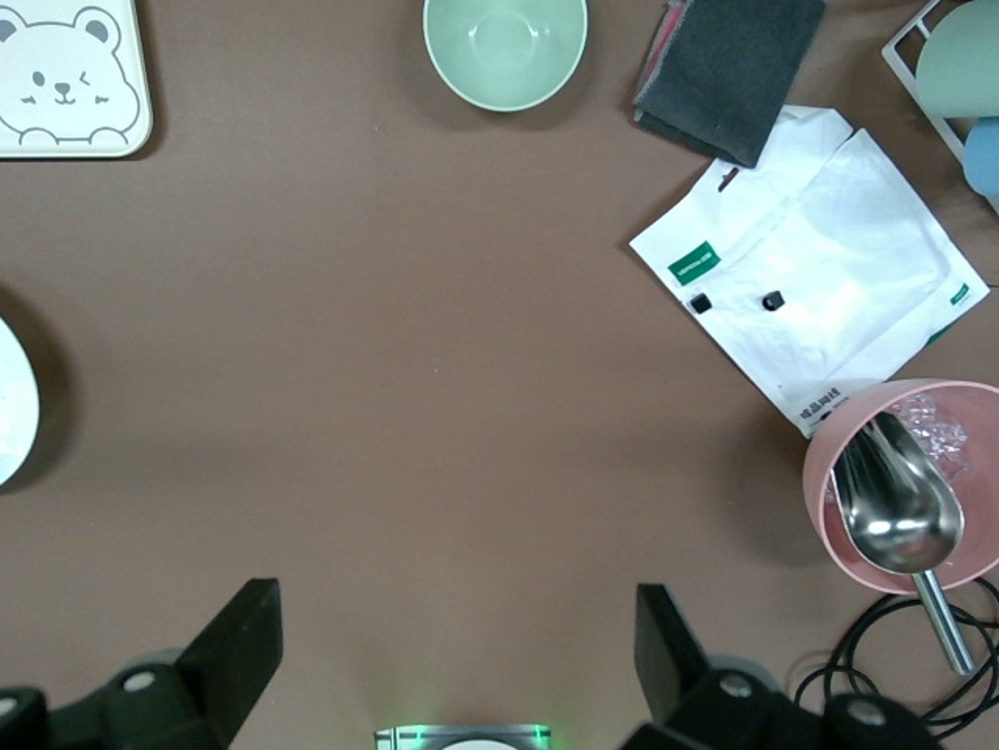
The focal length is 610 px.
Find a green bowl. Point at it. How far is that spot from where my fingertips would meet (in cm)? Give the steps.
Where the fingertips would meet: at (463, 597), depth ≈ 16.4 cm
Green bowl: at (504, 55), depth ≈ 48.1 cm
Ahead = object depth − fingertip depth = 48.1 − 16.4 = 31.7 cm
Right of the fingertips ≈ 1.2 cm
Down from the fingertips ≈ -31.7 cm
Straight-line distance = √(ahead² + right² + down²) = √(31.7² + 1.2² + (-31.7)²) = 44.8 cm
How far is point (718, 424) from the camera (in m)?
0.583
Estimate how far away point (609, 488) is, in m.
0.597
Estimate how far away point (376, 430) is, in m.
0.574
